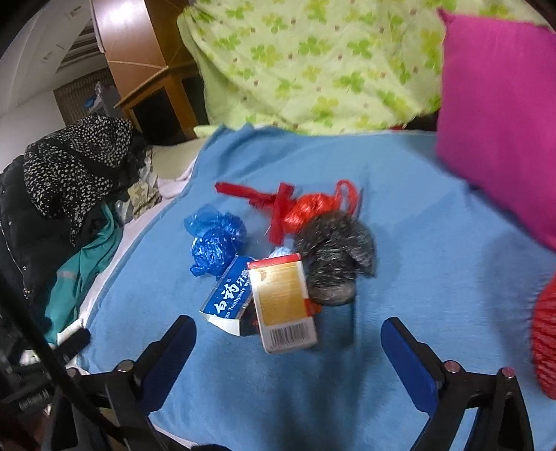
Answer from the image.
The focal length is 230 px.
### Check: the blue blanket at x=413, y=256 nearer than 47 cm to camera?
yes

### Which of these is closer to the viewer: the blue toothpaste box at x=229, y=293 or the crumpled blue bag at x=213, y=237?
the blue toothpaste box

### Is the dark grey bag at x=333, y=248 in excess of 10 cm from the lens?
yes

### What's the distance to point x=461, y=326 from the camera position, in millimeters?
164 mm

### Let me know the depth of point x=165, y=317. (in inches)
11.7 in

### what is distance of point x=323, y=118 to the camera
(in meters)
0.761 m

